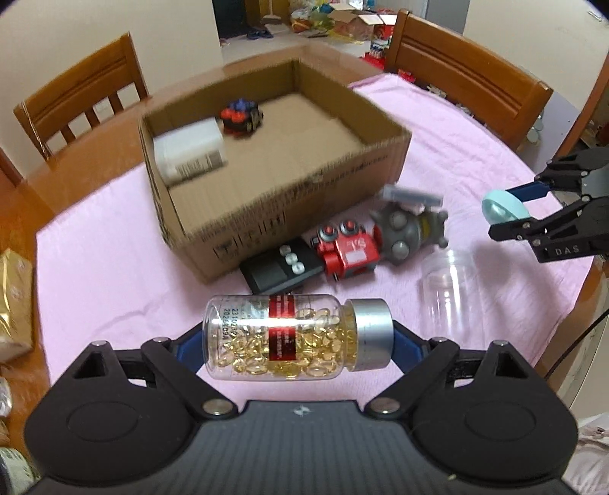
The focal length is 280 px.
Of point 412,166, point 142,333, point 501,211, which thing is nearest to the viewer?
point 501,211

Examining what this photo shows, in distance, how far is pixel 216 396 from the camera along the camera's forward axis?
64 mm

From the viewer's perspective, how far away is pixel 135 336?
23.3cm

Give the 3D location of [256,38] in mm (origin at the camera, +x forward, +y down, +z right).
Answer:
(2486, -2475, -507)

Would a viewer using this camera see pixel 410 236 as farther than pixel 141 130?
No

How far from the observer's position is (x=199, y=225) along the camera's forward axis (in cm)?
27.5

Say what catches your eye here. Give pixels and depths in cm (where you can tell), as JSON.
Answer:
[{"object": "white rectangular bottle", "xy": [190, 154], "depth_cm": 28.3}, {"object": "empty clear jar", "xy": [451, 289]}, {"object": "small red-and-blue toy", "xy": [242, 116], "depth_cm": 32.5}, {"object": "open cardboard box", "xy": [289, 213], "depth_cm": 24.4}, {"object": "red toy block", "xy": [348, 249], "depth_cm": 24.5}, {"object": "black remote", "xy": [284, 269], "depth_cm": 24.9}]

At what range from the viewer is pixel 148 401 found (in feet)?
0.185

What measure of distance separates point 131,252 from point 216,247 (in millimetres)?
134

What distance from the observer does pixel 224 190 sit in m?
0.296

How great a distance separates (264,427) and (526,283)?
1.089 ft

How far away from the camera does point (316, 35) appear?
2.444 meters

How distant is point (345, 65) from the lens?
19.29 inches

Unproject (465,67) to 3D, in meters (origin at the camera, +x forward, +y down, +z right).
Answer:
(0.412, -0.388, 0.337)

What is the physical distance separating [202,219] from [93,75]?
0.667 m

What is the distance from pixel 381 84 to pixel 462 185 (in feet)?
0.855

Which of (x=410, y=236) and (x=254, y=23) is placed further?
(x=254, y=23)

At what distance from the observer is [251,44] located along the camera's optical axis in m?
2.366
